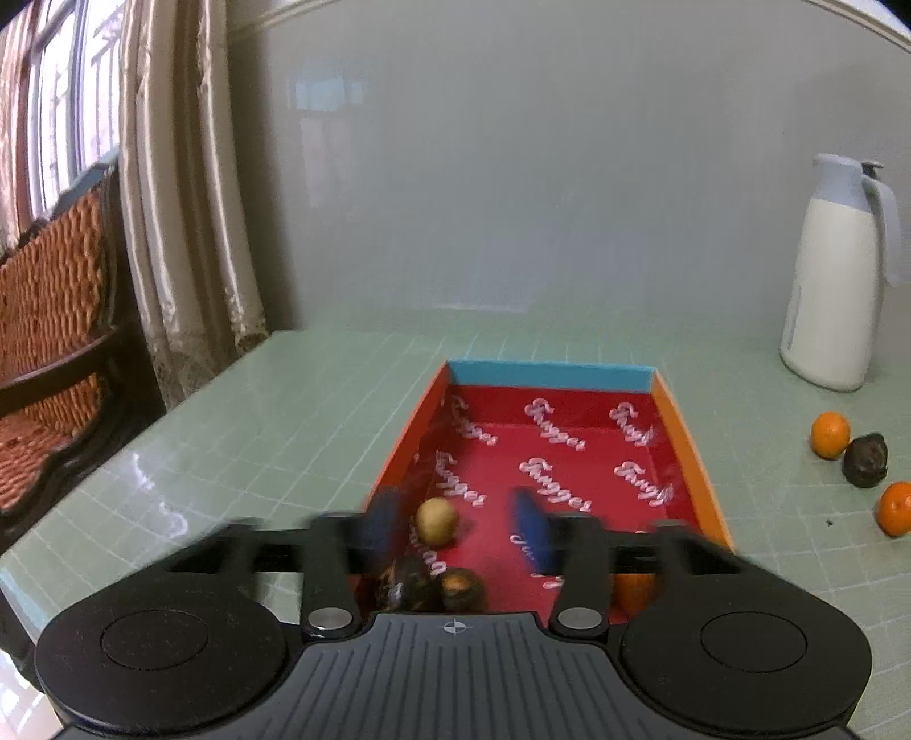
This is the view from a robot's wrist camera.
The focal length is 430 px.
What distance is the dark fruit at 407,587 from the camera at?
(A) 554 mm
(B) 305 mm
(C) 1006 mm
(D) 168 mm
D

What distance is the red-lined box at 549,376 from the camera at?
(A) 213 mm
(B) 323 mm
B

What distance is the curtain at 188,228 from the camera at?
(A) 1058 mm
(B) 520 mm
B

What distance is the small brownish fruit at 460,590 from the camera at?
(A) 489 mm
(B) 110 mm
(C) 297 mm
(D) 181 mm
D

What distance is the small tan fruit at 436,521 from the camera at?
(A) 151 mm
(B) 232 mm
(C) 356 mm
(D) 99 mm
B

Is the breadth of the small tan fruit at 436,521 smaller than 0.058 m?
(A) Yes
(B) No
A

